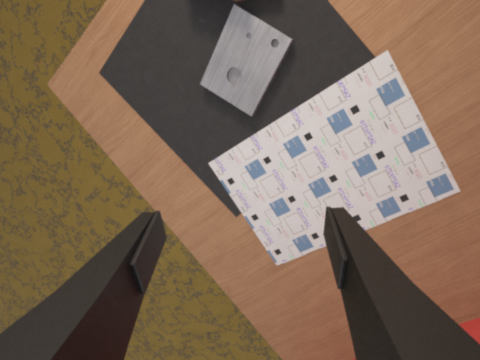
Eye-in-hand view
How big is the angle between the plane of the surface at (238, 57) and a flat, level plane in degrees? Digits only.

0

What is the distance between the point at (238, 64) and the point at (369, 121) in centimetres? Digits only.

19.0

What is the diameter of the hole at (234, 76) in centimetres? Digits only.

2.3

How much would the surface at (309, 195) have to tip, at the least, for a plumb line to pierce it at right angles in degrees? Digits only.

0

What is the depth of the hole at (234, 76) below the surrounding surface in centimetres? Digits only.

0.6

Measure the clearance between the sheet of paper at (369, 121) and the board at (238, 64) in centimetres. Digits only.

2.3

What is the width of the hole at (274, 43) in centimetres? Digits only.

1.0

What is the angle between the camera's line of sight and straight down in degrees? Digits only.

28

